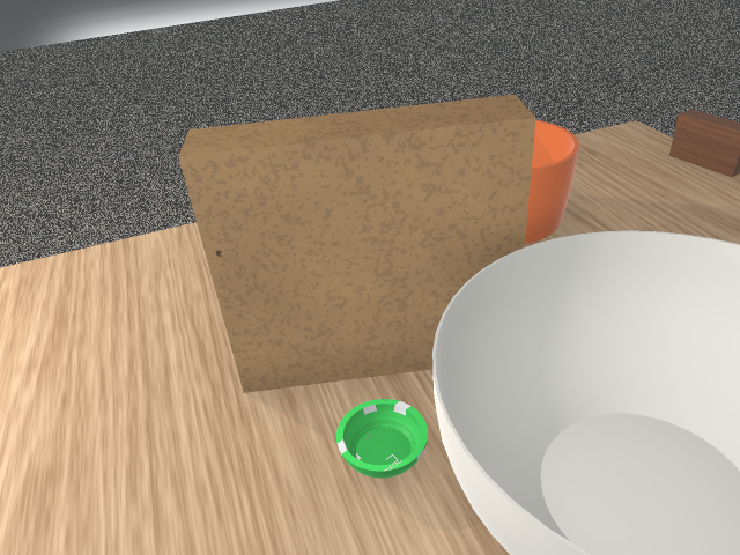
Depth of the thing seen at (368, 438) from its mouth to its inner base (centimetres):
1.5 cm
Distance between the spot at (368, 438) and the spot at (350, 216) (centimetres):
13.5 cm
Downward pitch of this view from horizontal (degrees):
35 degrees
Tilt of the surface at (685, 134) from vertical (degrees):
0 degrees
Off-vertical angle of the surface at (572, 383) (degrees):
56 degrees
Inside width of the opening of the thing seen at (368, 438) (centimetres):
4.5 cm
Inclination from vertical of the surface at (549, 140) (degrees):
2 degrees
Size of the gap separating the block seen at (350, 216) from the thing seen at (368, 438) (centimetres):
3.9 cm
